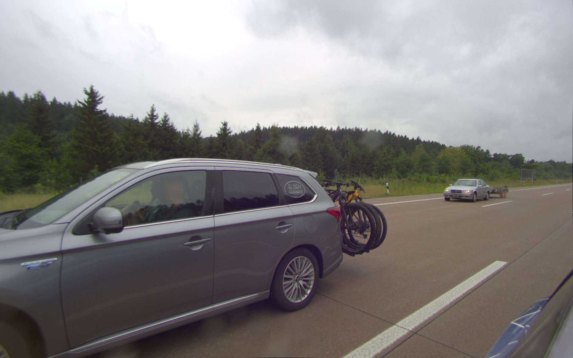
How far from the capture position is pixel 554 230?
833cm

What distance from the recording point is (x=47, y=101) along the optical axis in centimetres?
3711

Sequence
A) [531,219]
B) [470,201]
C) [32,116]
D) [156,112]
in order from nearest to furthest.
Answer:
[531,219], [470,201], [32,116], [156,112]

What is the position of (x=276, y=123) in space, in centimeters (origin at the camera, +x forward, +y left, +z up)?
(5059, 112, 853)

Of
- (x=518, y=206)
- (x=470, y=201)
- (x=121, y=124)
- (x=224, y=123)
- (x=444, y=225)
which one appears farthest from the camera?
(x=224, y=123)

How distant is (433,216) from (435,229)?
10.2 feet

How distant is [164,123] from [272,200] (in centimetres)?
5485

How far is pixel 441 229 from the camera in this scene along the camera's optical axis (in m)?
8.32

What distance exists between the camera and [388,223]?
929cm

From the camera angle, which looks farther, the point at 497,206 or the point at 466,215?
the point at 497,206

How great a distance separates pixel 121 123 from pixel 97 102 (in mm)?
6711

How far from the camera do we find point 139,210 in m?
3.06

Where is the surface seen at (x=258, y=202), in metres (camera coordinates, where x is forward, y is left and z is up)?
(3.41, 0.28, -0.30)

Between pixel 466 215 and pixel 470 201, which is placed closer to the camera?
pixel 466 215

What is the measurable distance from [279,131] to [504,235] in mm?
44205

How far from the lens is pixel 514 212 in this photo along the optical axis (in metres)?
12.4

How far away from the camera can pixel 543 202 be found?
56.7 feet

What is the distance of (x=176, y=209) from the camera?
13.0 feet

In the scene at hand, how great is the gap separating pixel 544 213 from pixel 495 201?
585 centimetres

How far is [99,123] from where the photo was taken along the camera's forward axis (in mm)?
37963

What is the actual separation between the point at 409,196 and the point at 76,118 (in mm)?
38531

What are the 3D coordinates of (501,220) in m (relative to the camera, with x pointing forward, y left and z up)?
(10.18, -7.52, -1.47)
